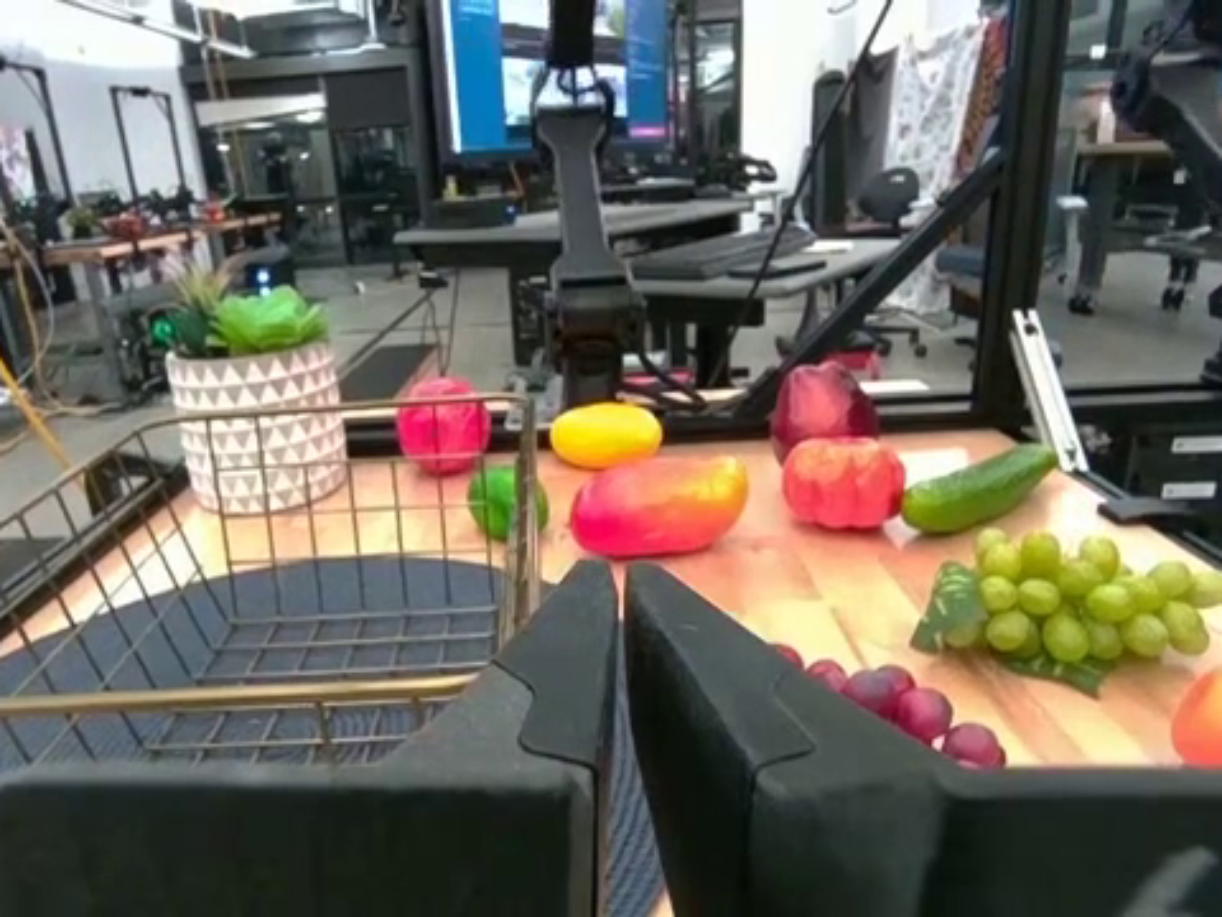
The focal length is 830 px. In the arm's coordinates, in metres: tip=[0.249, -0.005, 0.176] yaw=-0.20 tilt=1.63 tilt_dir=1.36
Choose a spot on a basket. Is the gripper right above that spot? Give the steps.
Basket: at (207, 638)
Going straight down, the gripper lands: below the image
Gap right in the image: about -0.214 m
Gap up in the image: about 0.325 m
Image right, in the arm's axes = (cos(yaw), sin(yaw)) = (cos(-0.20), sin(-0.20)) = (0.980, -0.199)
Image up, in the arm's axes = (-sin(yaw), cos(yaw)) = (0.199, 0.980)
Move = gap right * image right + gap up * image up = -0.214 * (0.980, -0.199) + 0.325 * (0.199, 0.980) = (-0.145, 0.361) m
New position = tip + move = (0.249, -0.005) + (-0.145, 0.361) = (0.104, 0.356) m
Length of the move = sqrt((-0.145)^2 + 0.361^2) = 0.389 m
Lined up (within 0.02 m)? 0.389 >= 0.02, so no
